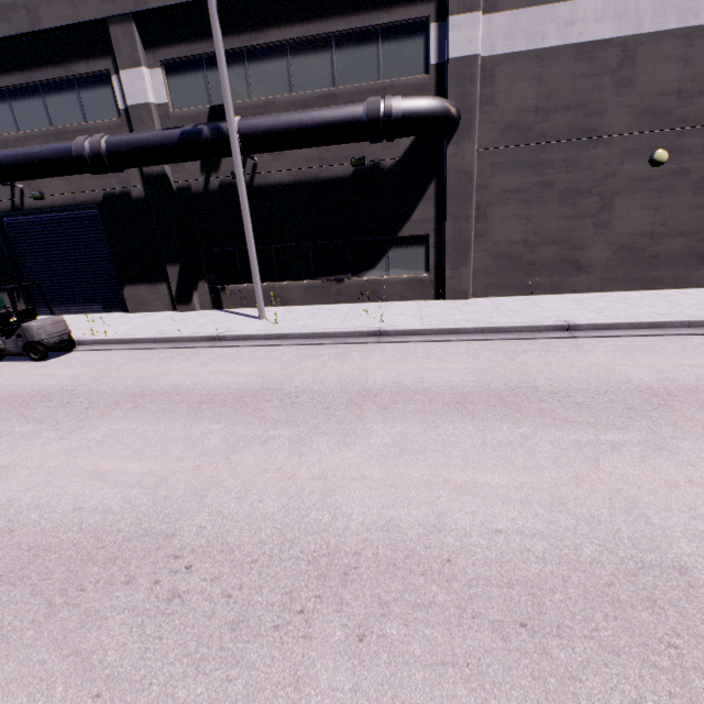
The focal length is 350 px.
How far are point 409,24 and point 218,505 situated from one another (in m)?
14.1

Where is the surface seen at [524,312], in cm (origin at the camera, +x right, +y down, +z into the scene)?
(524, -119, 1072)

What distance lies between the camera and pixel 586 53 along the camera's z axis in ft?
34.2

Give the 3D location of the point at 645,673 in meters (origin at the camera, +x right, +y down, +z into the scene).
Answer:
(2.04, 2.24, 2.45)

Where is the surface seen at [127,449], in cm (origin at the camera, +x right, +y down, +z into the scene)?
(-360, 156, 563)

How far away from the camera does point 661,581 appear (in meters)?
3.04

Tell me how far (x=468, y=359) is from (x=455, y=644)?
20.3 feet

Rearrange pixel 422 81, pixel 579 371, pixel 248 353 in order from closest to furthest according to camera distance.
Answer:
pixel 579 371, pixel 248 353, pixel 422 81

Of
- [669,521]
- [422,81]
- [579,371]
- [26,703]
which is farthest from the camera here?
[422,81]

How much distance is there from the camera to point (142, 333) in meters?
11.8

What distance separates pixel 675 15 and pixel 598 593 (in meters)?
15.2

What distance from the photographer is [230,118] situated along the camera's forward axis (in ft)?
34.2

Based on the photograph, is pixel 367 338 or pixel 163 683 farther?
pixel 367 338

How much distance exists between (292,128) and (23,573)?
38.7 ft

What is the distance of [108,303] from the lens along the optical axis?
15.8 meters

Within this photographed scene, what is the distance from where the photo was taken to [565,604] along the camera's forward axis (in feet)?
9.57

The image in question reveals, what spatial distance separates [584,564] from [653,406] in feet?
12.6

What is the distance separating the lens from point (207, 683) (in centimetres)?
258

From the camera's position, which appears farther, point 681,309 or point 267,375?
point 681,309

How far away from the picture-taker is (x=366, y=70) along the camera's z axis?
11445mm

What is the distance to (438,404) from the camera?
628 cm

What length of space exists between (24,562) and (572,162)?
50.9ft

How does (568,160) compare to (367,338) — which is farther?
(568,160)
